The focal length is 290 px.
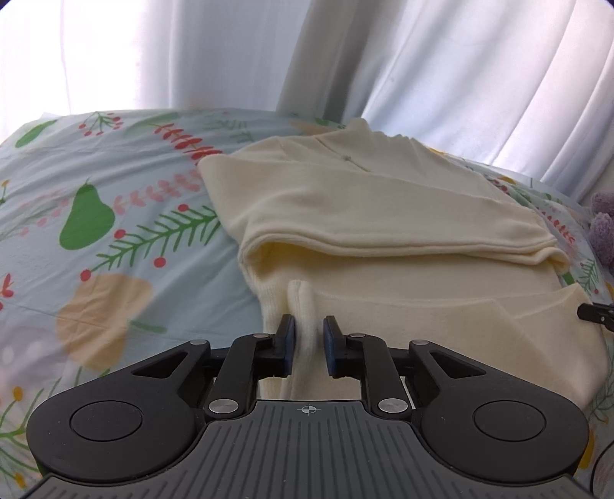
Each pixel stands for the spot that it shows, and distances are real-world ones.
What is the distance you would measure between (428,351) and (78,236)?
0.847 feet

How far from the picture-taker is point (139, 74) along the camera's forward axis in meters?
0.323

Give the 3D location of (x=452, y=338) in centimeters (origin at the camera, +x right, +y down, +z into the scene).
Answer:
(10.0, 6.1, 17.2)

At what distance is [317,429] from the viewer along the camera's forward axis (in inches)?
2.07

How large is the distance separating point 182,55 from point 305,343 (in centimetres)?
39.7

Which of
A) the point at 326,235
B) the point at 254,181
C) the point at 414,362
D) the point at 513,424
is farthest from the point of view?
the point at 254,181

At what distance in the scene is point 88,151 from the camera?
25.5 cm

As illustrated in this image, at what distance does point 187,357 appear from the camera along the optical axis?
0.080 metres

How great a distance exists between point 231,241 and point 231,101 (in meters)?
0.274

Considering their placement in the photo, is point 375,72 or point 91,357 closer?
point 91,357

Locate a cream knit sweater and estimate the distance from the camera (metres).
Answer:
(384, 215), 0.253 metres

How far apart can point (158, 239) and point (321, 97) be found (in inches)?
13.08

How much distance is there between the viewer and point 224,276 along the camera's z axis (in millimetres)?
196

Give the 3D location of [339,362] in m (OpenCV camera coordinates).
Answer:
(0.011, 0.039, 0.095)

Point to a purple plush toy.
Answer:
[603, 230]

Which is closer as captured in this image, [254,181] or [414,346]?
[414,346]

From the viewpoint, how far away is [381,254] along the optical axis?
0.225 meters

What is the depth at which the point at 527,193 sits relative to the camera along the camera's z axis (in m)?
0.425

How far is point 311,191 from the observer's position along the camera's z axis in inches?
9.50

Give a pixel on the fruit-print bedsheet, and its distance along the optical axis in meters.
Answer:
(96,215), 0.205 meters
